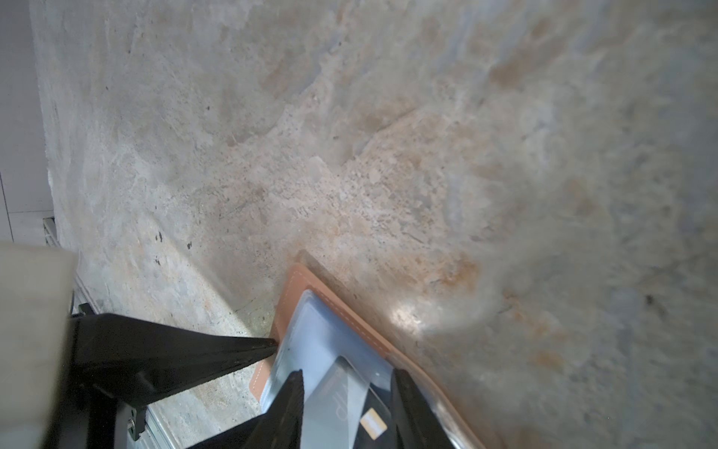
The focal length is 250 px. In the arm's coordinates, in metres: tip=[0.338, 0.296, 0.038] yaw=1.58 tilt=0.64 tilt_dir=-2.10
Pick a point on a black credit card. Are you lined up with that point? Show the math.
Black credit card: at (383, 403)
Spot straight below the gripper: (374, 354)
Offset right in the image ~ 0.007 m
Offset up in the image ~ -0.018 m
Image right, in the arm's axes = (cos(yaw), sin(yaw)) = (cos(1.58), sin(1.58)) = (-0.009, 1.000)
Image up, in the arm's axes = (-sin(yaw), cos(yaw)) = (-1.000, -0.009)
Move = offset right * image right + offset up * image up = 0.007 * (-0.009, 1.000) + (-0.018) * (-1.000, -0.009) = (0.018, 0.007) m
Target = tip + move = (0.338, 0.296) + (0.018, 0.007) = (0.356, 0.303) m
Distance to move = sqrt(0.018**2 + 0.007**2) = 0.019 m
Lined up (within 0.02 m)? 0.019 < 0.02, so yes
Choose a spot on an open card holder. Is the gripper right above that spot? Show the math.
Open card holder: at (296, 284)
Spot straight below the gripper: (374, 354)
Offset right in the image ~ -0.050 m
Offset up in the image ~ 0.020 m
Image right, in the arm's axes = (cos(yaw), sin(yaw)) = (cos(1.58), sin(1.58)) = (-0.009, 1.000)
Image up, in the arm's axes = (-sin(yaw), cos(yaw)) = (-1.000, -0.009)
Move = offset right * image right + offset up * image up = -0.050 * (-0.009, 1.000) + 0.020 * (-1.000, -0.009) = (-0.020, -0.050) m
Target = tip + move = (0.338, 0.296) + (-0.020, -0.050) = (0.318, 0.246) m
Distance to move = sqrt((-0.020)**2 + (-0.050)**2) = 0.054 m
Lined up (within 0.02 m)? 0.054 >= 0.02, so no
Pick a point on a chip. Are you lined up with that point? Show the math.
Chip: at (373, 425)
Spot straight below the gripper: (374, 354)
Offset right in the image ~ 0.003 m
Offset up in the image ~ -0.029 m
Image right, in the arm's axes = (cos(yaw), sin(yaw)) = (cos(1.58), sin(1.58)) = (-0.009, 1.000)
Image up, in the arm's axes = (-sin(yaw), cos(yaw)) = (-1.000, -0.009)
Move = offset right * image right + offset up * image up = 0.003 * (-0.009, 1.000) + (-0.029) * (-1.000, -0.009) = (0.029, 0.003) m
Target = tip + move = (0.338, 0.296) + (0.029, 0.003) = (0.367, 0.299) m
Distance to move = sqrt(0.029**2 + 0.003**2) = 0.029 m
Lined up (within 0.02 m)? 0.029 >= 0.02, so no
